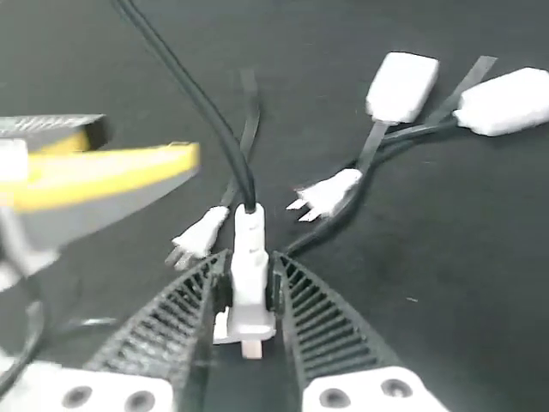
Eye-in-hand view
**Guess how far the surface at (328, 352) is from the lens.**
approximately 0.086 metres

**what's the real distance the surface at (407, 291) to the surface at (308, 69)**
approximately 0.186 metres

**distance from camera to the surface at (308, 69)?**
approximately 0.313 metres

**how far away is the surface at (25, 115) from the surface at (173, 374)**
approximately 0.382 metres

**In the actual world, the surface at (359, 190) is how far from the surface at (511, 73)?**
approximately 0.118 metres

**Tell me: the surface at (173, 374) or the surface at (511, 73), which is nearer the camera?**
the surface at (173, 374)

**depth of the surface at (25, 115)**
approximately 0.374 metres

